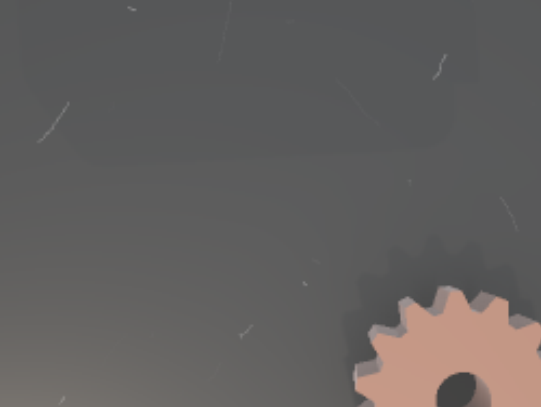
**Question:** Find the distance between point (x=470, y=241) and point (x=44, y=27). Report lengths in millimeters. A rough figure will do. Number only.
**Answer:** 134

**Question:** Estimate the distance between the camera and point (x=414, y=135). Report lengths in millimeters. A rough figure will do. Number only.
**Answer:** 203

**Question:** If you measured straight from point (x=414, y=135) to point (x=68, y=130) with a ruler, what would you get (millimeters)? A rough figure will do. Number only.
**Answer:** 96

**Question:** Need depth of point (x=68, y=130) from the camera. Report lengths in millimeters. A rough figure will do. Number only.
**Answer:** 212

**Question:** I want to know how far point (x=470, y=241) is from the camera. Report lengths in millimeters. A rough figure will do. Number only.
**Answer:** 200

**Question:** Less than 300 millimetres between the lens and point (x=44, y=27)?
**Answer:** yep

